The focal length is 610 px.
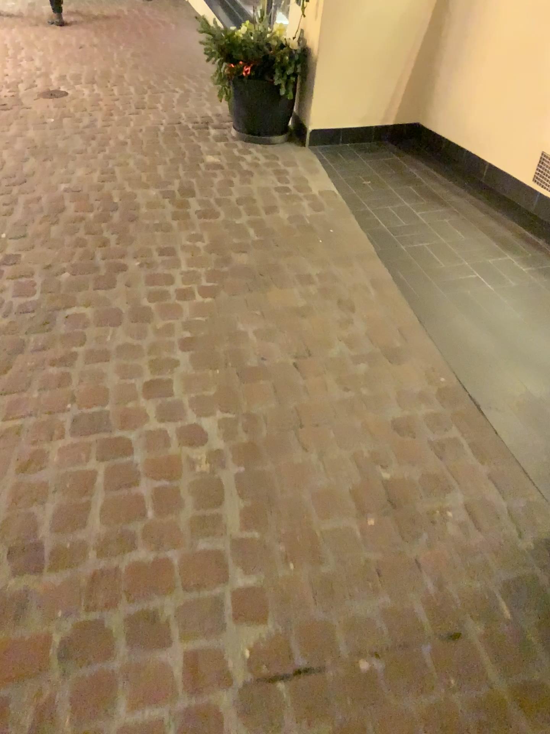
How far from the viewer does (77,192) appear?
2938mm

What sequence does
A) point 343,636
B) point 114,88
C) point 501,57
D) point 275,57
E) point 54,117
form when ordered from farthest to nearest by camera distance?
point 114,88
point 54,117
point 275,57
point 501,57
point 343,636

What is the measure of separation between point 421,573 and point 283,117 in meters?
2.98

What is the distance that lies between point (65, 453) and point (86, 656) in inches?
22.5

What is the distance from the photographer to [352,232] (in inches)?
110

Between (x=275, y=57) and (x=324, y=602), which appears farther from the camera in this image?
(x=275, y=57)

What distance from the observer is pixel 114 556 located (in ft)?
4.55

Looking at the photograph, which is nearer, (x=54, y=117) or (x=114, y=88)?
(x=54, y=117)

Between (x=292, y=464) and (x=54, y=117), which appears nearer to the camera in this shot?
(x=292, y=464)

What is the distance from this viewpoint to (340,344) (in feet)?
6.88

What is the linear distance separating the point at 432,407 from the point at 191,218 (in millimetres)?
1497

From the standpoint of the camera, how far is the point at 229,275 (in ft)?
7.95

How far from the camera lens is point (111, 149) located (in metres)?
3.44

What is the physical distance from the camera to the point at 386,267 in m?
2.55

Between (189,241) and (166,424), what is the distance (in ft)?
3.68

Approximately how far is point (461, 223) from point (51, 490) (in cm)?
220

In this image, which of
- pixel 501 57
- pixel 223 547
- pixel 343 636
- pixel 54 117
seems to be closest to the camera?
pixel 343 636

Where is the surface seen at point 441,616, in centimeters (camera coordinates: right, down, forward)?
(36, 56, 132)

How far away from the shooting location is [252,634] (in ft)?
4.15

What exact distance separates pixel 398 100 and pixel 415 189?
2.59ft

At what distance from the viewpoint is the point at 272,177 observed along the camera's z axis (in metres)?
3.25

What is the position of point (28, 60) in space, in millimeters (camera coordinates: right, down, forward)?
(-1974, -2404, 4914)

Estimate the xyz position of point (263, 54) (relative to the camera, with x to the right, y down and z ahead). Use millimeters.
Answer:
(-58, -1718, 3445)
